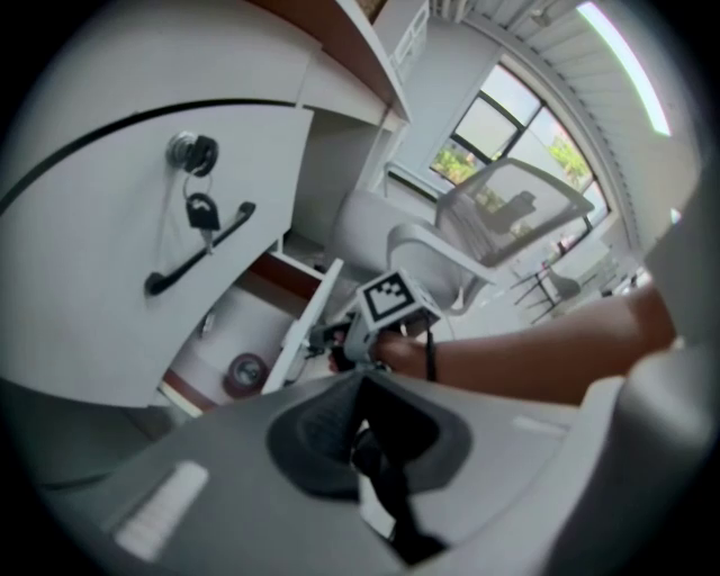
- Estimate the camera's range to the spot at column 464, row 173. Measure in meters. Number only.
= 2.294
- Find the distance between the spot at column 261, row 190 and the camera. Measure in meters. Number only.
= 0.145
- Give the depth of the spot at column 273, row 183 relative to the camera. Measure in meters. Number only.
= 0.157
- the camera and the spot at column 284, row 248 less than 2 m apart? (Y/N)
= Y
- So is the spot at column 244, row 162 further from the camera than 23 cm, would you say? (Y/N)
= N
